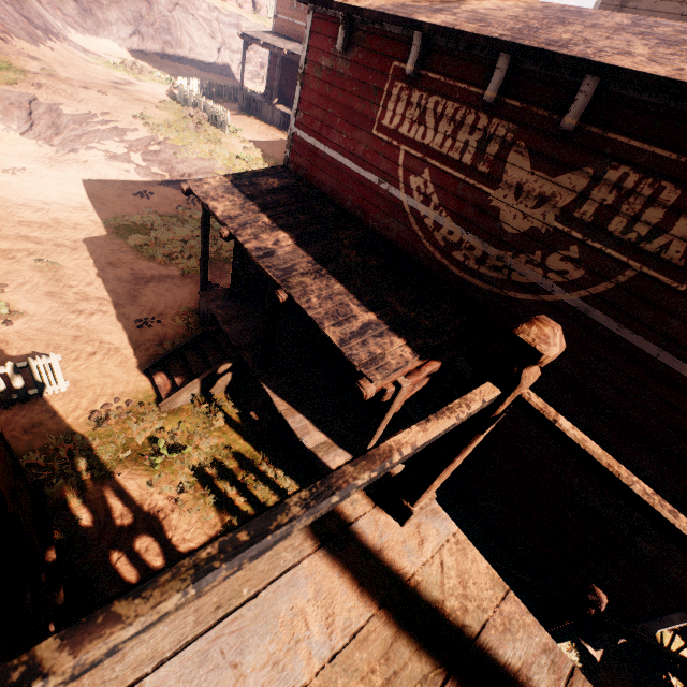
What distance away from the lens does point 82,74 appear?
1830 centimetres

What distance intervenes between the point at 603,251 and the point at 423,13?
4262 millimetres

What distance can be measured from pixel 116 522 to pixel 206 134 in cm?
1765

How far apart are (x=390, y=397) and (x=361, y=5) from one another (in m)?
6.06

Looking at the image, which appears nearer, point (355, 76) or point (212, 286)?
point (355, 76)

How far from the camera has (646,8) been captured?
896cm

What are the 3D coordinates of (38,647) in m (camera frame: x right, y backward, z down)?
(-0.38, -0.43, 0.38)

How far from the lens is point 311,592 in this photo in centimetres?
137

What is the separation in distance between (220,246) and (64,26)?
28.0 m

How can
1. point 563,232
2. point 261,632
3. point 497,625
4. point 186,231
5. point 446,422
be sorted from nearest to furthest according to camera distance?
point 446,422, point 261,632, point 497,625, point 563,232, point 186,231

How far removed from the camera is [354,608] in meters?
1.37

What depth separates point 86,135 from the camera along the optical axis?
14.9m

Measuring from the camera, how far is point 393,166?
5.85 metres

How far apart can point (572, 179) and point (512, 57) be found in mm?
1635

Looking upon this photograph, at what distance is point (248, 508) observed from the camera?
6.18 m

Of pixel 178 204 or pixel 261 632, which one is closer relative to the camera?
pixel 261 632

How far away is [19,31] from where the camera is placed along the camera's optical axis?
18016 mm

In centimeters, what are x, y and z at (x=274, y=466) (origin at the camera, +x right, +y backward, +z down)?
(-140, -693, 248)

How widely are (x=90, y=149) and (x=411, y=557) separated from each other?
19361 mm

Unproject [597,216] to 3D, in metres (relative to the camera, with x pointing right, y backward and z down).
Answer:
(2.89, -3.91, -1.45)

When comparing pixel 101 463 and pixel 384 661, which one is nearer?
pixel 384 661

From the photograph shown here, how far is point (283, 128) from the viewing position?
2025 centimetres

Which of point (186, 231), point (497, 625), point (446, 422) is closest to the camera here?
point (446, 422)
